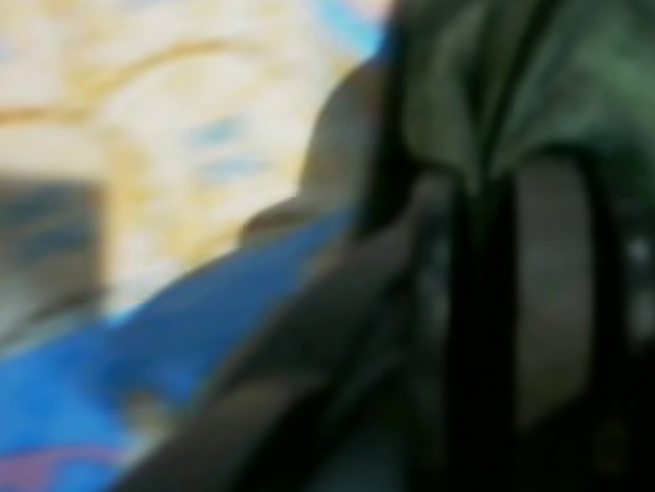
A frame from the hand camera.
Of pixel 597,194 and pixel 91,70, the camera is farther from pixel 91,70.
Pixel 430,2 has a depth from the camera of 14.6 cm.
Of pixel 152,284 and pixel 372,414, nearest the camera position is pixel 372,414.
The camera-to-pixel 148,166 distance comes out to 14.7 cm.
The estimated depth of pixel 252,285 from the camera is 14.8 cm.
